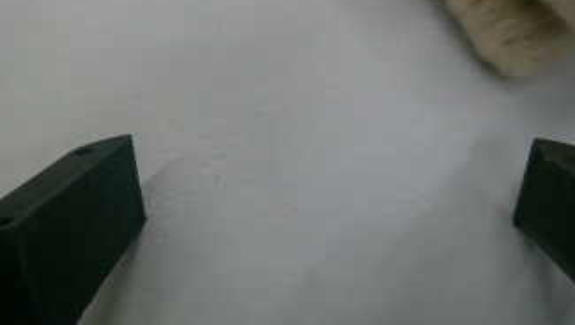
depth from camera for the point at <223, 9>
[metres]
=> 0.124 metres.
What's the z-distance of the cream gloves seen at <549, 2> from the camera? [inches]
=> 3.7 inches.
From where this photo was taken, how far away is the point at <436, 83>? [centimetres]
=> 11.2 centimetres.
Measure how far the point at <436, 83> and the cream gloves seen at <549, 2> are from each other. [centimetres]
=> 3.4 centimetres.
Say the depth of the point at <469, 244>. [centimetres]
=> 9.2 centimetres.
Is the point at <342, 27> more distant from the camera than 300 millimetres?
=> Nope.
